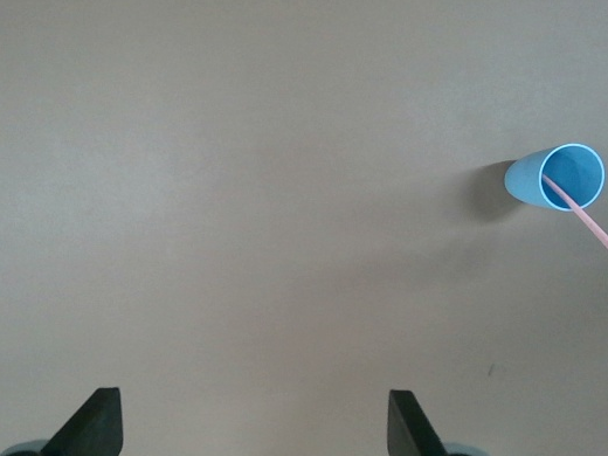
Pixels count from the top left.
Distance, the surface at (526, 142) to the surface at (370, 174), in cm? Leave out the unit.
22.0
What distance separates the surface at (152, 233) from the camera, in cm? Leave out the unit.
60.4
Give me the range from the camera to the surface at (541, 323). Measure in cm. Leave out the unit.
65.7
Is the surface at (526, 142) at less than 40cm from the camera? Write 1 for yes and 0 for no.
0
